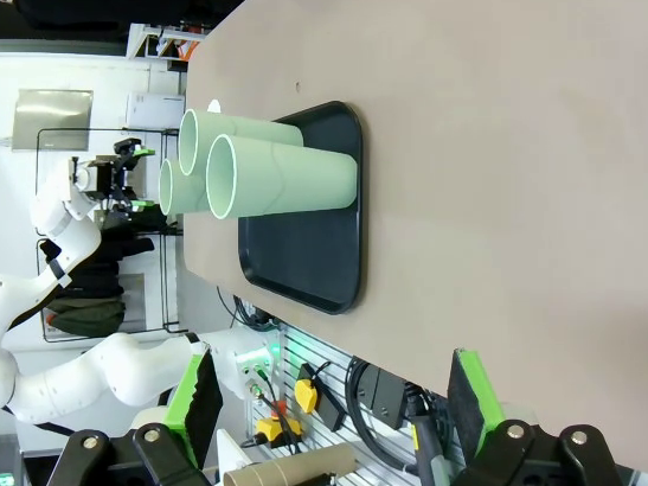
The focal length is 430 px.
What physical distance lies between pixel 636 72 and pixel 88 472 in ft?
1.18

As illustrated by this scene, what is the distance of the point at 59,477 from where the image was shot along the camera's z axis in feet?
0.25

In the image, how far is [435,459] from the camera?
546 mm

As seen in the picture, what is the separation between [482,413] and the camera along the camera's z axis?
0.10 meters

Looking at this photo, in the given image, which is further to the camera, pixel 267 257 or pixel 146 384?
pixel 146 384

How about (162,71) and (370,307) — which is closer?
(370,307)

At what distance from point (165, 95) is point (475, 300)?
4173 millimetres

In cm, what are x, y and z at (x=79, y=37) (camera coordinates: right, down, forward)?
(-236.9, -199.7, 336.4)

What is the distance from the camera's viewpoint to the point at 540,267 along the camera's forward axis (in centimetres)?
31.3

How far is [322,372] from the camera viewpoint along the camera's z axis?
844mm

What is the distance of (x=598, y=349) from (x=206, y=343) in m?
0.85

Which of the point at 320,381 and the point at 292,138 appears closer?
the point at 292,138

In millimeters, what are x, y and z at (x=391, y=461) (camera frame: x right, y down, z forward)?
(117, 379, 675)

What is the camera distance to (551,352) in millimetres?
303

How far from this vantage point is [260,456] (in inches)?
42.07

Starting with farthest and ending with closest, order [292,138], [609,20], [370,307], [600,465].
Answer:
[292,138] > [370,307] > [609,20] > [600,465]

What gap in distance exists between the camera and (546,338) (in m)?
0.31

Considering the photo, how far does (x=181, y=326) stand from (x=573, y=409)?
447.0 centimetres

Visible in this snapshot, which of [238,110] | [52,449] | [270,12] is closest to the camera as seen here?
[270,12]

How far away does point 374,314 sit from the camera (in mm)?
482

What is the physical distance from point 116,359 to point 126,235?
3.33m

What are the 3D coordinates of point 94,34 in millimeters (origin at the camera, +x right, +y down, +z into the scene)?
(-2235, -2024, 3420)

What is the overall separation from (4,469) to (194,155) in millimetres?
4835
